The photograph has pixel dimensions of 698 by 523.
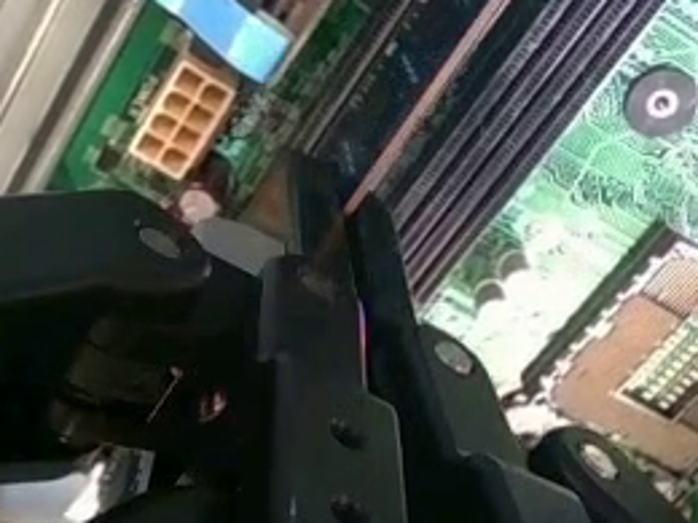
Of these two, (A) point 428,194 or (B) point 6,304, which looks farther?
(A) point 428,194

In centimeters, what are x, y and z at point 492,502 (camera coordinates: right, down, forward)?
(1.3, 2.1, 9.4)

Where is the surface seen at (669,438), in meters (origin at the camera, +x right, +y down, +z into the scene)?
(0.062, 0.034, 0.211)

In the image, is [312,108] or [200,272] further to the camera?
[312,108]

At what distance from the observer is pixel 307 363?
10.3cm

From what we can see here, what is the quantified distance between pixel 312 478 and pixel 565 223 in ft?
0.373

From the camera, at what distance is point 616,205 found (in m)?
0.187

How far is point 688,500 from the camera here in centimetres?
22.0

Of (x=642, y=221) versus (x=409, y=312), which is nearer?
(x=409, y=312)

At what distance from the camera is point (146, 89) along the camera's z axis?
0.172 meters

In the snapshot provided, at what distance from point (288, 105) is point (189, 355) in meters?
0.068

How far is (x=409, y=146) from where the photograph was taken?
175mm

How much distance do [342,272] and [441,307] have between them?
0.070m

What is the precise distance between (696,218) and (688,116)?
20 mm

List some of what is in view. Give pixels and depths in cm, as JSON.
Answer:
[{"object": "ram", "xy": [460, 44], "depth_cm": 16.5}]

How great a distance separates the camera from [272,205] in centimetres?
15.6

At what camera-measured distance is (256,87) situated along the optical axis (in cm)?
16.8

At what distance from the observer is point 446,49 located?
165 millimetres
